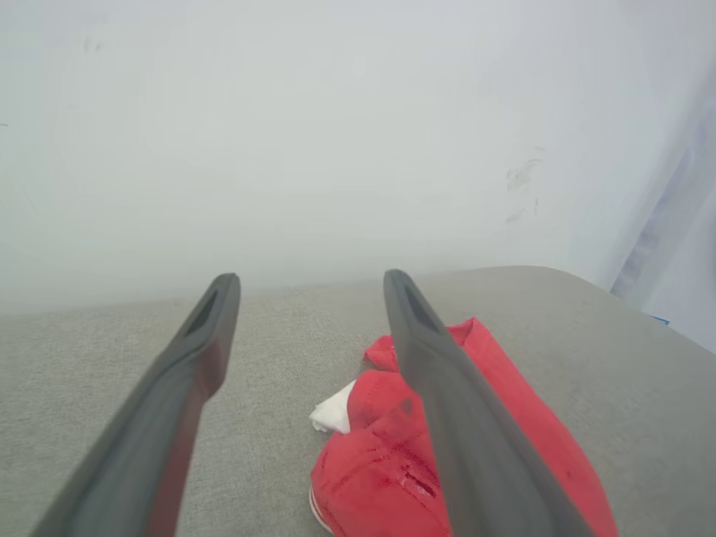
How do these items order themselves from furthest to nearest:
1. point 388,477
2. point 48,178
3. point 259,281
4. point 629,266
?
1. point 629,266
2. point 259,281
3. point 48,178
4. point 388,477

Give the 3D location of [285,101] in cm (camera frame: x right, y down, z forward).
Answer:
(-10.4, -23.8, 50.3)

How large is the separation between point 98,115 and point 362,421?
473 mm

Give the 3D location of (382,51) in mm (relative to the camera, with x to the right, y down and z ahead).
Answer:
(35, -322, 530)

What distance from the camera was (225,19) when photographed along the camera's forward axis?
42.9 cm

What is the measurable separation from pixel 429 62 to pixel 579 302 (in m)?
0.424

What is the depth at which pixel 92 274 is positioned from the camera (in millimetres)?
499

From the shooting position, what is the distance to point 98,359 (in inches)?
11.62

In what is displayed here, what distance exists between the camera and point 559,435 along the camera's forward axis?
19.7 centimetres

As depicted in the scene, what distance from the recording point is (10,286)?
460 millimetres

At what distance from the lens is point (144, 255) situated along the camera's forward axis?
1.698ft

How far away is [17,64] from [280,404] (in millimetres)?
475

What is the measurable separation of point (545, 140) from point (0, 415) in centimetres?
88.5

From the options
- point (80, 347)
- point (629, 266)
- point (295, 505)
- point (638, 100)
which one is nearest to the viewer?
point (295, 505)

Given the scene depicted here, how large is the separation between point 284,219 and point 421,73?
31.8 cm

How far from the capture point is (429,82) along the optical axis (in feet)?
1.920

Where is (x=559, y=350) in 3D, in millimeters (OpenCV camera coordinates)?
(219, 89, 414)

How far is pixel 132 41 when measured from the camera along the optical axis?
0.398 metres

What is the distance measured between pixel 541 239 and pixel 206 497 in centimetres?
86.5

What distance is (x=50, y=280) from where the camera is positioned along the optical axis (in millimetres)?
479

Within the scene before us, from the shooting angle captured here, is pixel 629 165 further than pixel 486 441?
Yes

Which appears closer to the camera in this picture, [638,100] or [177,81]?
[177,81]

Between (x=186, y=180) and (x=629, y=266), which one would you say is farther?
(x=629, y=266)
